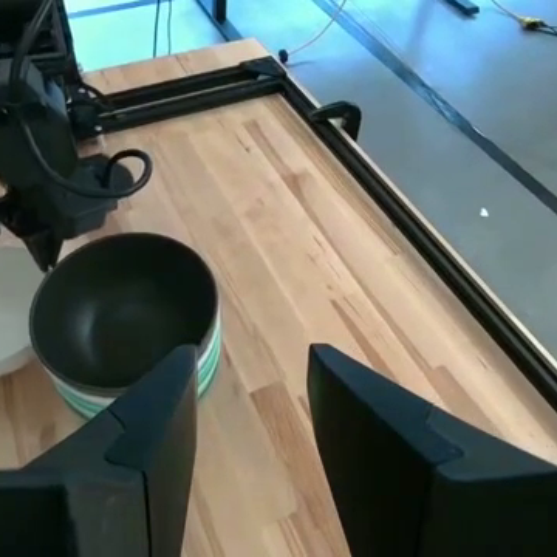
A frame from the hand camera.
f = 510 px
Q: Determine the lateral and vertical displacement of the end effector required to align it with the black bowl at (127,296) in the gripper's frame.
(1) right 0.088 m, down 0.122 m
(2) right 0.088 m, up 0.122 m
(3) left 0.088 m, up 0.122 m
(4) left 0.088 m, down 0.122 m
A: 4
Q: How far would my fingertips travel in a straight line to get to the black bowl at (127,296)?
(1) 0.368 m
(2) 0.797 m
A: 1
